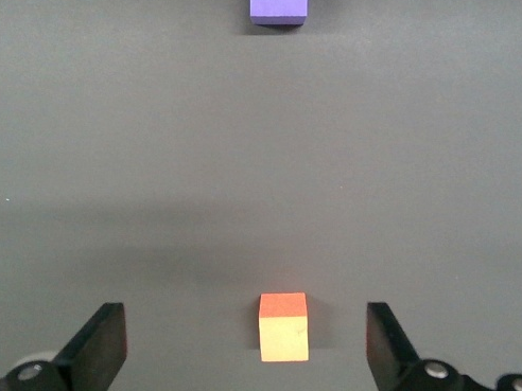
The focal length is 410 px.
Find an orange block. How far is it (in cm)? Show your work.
Location: (284, 342)
Opposite edges: (282, 294), (284, 361)
Size in the image = √((284 - 282)² + (361 - 294)²) = 67 px
Physical size ≈ 8.2 cm
Distance = focal length · physical size / size in the image = 410 · 8.2 / 67 = 50.2 cm
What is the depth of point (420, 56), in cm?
49.2
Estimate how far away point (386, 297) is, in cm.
55.6
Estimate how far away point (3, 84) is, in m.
0.52
